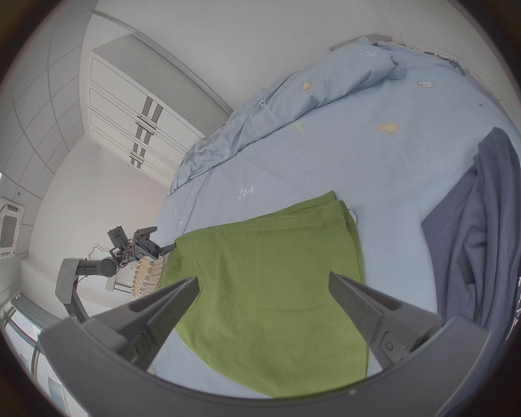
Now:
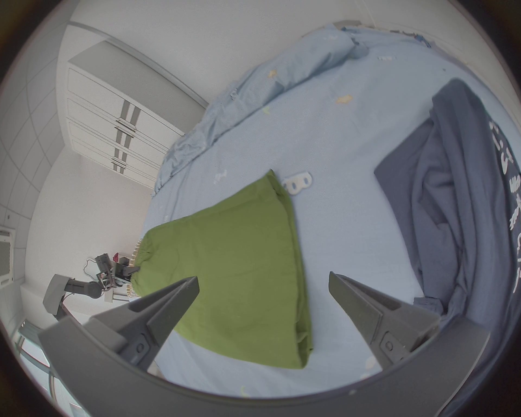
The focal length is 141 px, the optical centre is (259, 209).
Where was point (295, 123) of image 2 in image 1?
[334, 146]
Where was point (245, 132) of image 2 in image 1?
[275, 146]
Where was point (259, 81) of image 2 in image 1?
[291, 92]
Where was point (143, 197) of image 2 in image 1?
[157, 194]
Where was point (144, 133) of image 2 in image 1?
[164, 132]
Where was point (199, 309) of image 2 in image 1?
[215, 335]
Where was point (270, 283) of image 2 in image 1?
[302, 326]
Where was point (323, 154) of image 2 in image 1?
[369, 190]
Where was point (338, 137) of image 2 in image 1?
[384, 172]
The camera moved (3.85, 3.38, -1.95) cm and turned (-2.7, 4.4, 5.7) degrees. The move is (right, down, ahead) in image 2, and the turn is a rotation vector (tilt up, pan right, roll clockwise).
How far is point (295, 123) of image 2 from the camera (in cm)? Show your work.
Match in image 1: (334, 146)
Lens distortion: too large to triangulate
Depth ≈ 25.9 cm
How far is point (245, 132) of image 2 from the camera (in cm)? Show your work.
Match in image 1: (275, 146)
Lens distortion: too large to triangulate
Depth ≈ 37.5 cm
